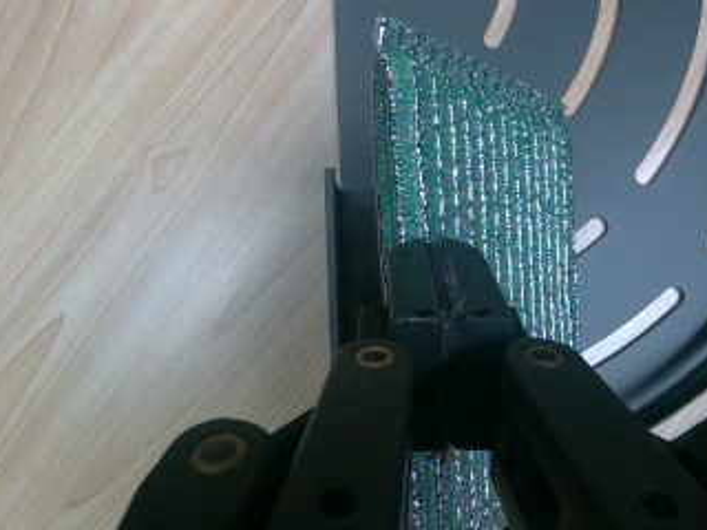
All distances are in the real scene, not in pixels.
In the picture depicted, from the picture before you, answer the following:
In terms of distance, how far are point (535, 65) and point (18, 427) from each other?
25.3 centimetres

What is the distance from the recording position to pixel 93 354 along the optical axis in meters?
0.199

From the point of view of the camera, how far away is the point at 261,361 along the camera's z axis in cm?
19.3

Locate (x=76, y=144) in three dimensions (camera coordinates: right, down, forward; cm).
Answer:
(-11.3, -4.9, 20.1)

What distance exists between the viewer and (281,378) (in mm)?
192

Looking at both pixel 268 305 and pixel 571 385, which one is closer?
pixel 571 385

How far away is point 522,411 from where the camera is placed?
0.215 feet

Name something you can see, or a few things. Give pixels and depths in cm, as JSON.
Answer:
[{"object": "dark slotted corner shelf", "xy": [692, 166], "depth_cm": 17.8}]

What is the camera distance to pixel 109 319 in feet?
0.651

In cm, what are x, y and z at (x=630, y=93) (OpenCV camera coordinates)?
(11.0, -6.8, 18.1)

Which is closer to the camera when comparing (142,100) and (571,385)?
(571,385)

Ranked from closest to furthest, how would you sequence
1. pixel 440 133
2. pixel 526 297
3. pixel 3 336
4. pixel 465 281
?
1. pixel 465 281
2. pixel 440 133
3. pixel 526 297
4. pixel 3 336

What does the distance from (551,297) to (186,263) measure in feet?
0.457

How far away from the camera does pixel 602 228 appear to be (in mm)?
181

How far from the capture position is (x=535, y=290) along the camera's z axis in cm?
14.9

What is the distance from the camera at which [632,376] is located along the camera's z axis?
0.179m

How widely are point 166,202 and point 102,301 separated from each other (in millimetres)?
48

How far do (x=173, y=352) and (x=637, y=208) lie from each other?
192 millimetres
